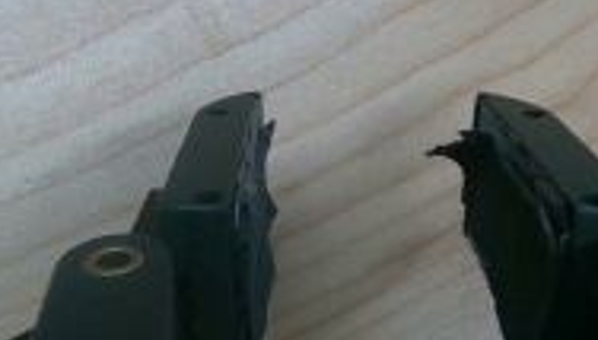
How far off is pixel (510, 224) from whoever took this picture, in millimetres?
87 millimetres.
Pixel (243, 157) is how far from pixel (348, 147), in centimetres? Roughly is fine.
4 centimetres.
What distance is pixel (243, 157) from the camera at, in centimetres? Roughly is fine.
9 centimetres.
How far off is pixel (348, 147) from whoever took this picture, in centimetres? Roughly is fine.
12 centimetres.
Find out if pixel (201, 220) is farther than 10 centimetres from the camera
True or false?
False.
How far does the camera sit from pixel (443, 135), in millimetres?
124 millimetres.
